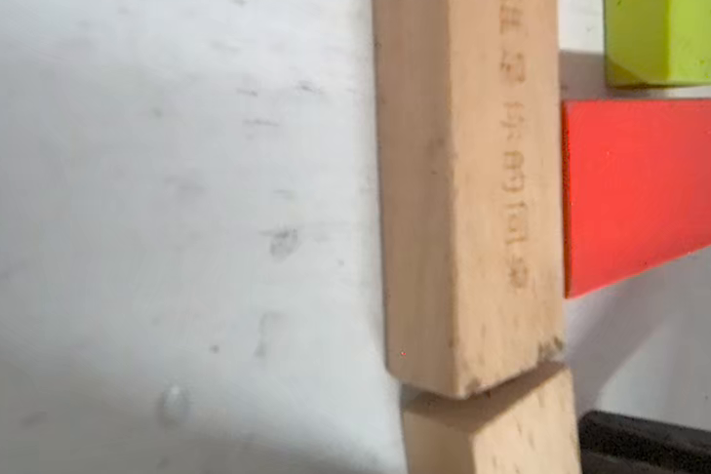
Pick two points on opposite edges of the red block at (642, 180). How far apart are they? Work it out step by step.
True size: about 2.9 cm
Endpoints: (641, 100), (644, 270)
Size in pixels = sqrt((644 - 641)^2 + (270 - 100)^2) = 170 px
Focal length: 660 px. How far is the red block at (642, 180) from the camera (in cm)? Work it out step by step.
Depth = focal length * true size / size in pixels = 660 * 2.9 / 170 = 11.3 cm
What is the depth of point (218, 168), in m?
0.076
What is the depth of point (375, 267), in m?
0.095
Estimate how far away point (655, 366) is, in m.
0.157
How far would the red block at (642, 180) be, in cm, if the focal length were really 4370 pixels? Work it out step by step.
Depth = focal length * true size / size in pixels = 4370 * 2.9 / 170 = 74.5 cm
